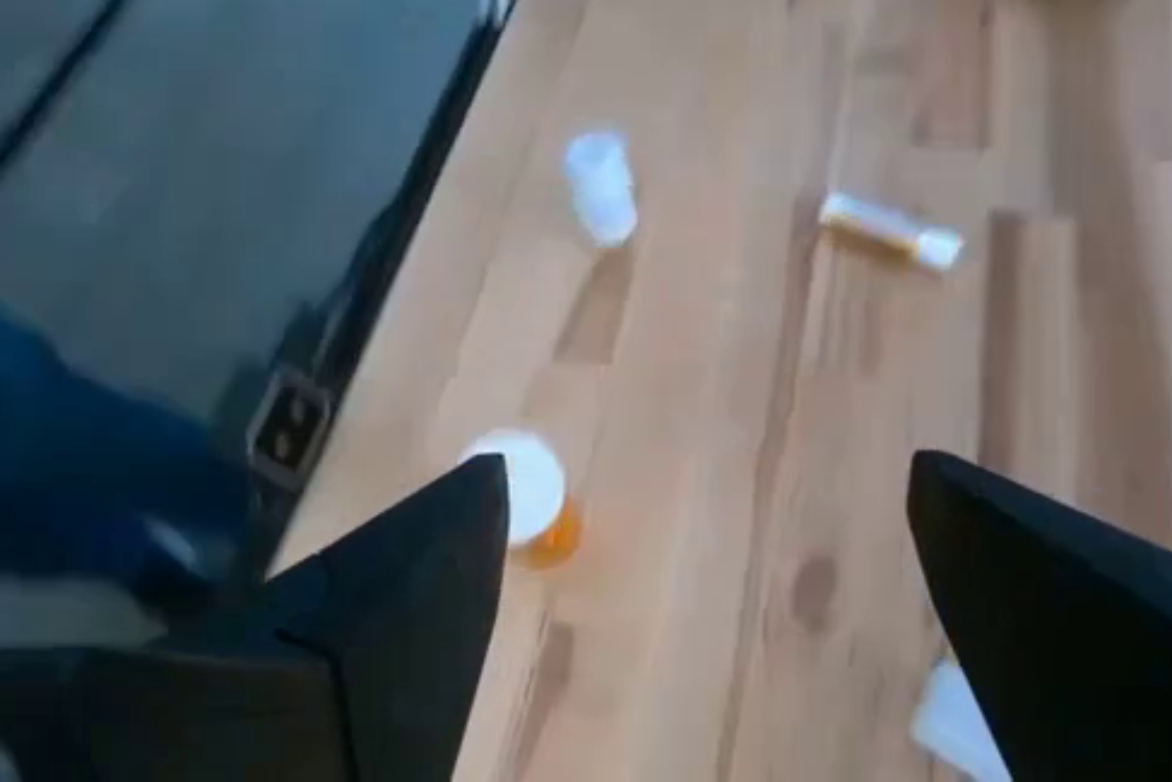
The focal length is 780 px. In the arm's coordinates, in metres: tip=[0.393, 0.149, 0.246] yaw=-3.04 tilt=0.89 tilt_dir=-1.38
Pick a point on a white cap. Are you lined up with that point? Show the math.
White cap: at (537, 477)
Where the gripper would land if lowered vertically: (733, 693)
Offset right in the image ≈ -0.073 m
Offset up in the image ≈ 0.072 m
Image right, in the arm's axes = (cos(yaw), sin(yaw)) = (cos(-3.04), sin(-3.04)) = (-0.995, -0.101)
Image up, in the arm's axes = (-sin(yaw), cos(yaw)) = (0.101, -0.995)
Move = offset right × image right + offset up × image up = -0.073 × (-0.995, -0.101) + 0.072 × (0.101, -0.995) = (0.080, -0.064) m
Goal = tip + move = (0.393, 0.149) + (0.080, -0.064) = (0.473, 0.085) m
Distance to move = √(0.080² + (-0.064)²) = 0.102 m
Lined up (within 0.02 m)? 0.102 ≥ 0.02, so no
